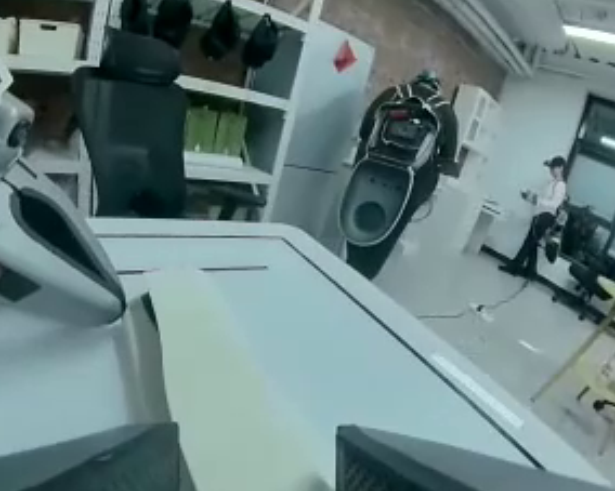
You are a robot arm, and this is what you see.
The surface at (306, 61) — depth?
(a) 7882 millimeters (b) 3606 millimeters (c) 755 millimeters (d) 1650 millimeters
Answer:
(d) 1650 millimeters
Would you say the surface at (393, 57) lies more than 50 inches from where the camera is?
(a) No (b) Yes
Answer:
(b) Yes
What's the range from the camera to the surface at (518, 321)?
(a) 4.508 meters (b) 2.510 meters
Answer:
(b) 2.510 meters
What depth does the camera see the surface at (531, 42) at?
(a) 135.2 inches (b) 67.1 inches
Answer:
(a) 135.2 inches
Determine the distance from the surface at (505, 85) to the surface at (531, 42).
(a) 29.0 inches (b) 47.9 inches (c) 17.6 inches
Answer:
(a) 29.0 inches
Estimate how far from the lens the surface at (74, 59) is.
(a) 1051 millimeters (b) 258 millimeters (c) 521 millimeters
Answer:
(a) 1051 millimeters
